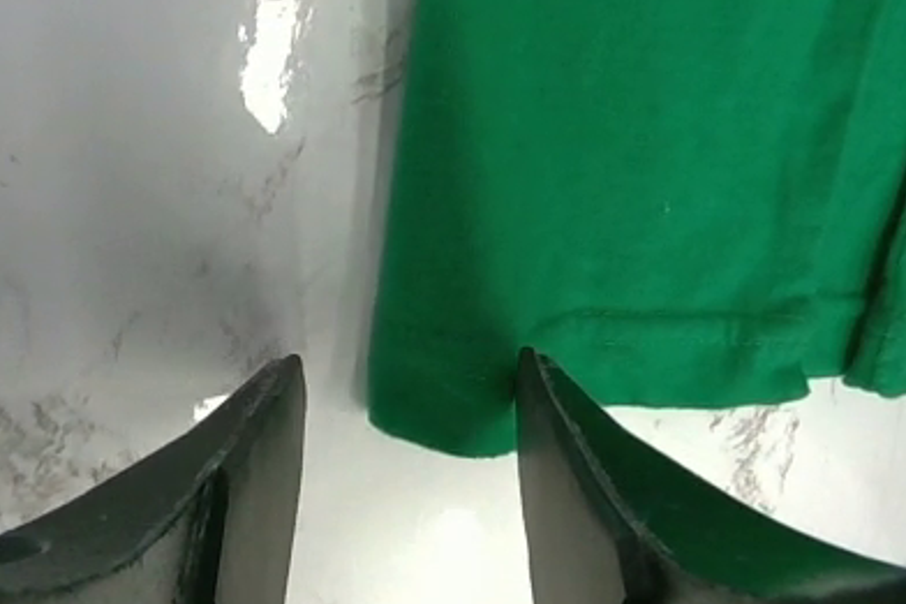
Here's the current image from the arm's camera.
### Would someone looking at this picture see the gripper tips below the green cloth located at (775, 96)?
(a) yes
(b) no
a

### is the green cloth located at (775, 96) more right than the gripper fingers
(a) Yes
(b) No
a

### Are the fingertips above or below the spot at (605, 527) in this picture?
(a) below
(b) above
b

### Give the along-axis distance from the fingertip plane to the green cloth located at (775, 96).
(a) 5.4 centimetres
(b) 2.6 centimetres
a

